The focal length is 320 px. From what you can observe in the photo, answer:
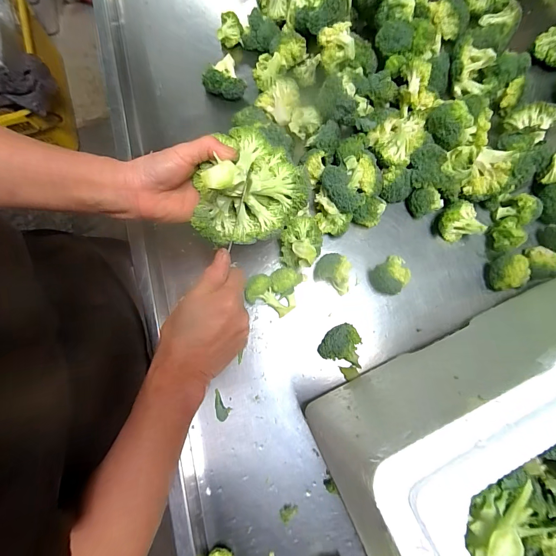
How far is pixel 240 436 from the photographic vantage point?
433 millimetres

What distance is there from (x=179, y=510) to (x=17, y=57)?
141.6 centimetres

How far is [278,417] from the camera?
0.435 m

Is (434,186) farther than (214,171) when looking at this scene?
Yes

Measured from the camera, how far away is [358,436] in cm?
40.9

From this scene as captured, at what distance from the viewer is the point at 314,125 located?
1.561ft

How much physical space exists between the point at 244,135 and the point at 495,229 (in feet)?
1.256

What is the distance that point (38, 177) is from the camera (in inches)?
11.39

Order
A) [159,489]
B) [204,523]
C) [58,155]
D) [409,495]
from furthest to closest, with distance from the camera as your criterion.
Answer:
[204,523], [58,155], [159,489], [409,495]

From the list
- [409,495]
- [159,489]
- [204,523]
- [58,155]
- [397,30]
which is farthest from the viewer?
[397,30]

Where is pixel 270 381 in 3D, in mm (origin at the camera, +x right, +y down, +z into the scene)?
(-10, 142, 444)

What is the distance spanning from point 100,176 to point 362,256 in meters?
0.345

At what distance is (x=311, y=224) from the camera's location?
1.442ft

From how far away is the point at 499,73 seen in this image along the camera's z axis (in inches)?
19.38

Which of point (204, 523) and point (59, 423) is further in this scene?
point (204, 523)

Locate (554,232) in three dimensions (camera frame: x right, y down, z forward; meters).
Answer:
(0.392, -0.064, 0.456)

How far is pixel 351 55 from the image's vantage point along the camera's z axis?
1.525ft

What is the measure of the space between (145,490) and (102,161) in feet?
0.948

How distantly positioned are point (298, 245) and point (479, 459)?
0.285m

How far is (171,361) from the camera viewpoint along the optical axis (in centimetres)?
28.7

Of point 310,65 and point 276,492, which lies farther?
point 310,65

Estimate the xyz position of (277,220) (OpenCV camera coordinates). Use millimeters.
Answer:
(0, -58, 326)

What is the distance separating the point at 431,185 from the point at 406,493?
410mm
